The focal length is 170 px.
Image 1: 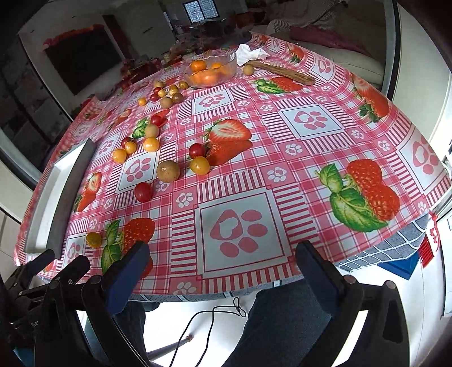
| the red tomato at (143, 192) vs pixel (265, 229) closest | Pixel (265, 229). |
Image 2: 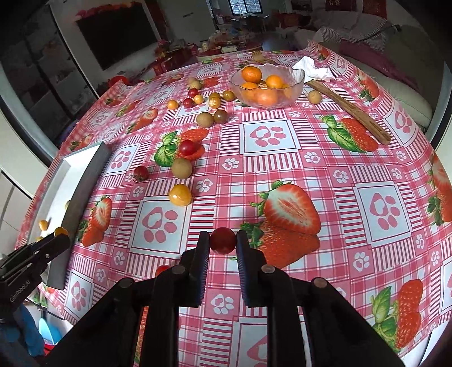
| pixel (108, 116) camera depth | 461 millimetres. |
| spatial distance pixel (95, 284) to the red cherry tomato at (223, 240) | 185 millimetres. |
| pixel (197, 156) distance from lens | 225 millimetres. |
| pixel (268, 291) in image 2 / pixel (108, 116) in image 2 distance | 644 millimetres. |
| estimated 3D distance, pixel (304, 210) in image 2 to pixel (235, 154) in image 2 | 106 millimetres. |
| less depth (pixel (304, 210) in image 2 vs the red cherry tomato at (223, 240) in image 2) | The red cherry tomato at (223, 240) in image 2. |
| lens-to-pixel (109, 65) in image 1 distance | 2159 millimetres. |
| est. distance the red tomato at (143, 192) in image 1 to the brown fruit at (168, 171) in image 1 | 38 millimetres. |
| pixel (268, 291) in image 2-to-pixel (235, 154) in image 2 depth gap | 145 millimetres. |
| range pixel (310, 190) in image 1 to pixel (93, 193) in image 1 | 316 millimetres. |
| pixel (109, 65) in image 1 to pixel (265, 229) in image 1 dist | 3920 millimetres. |
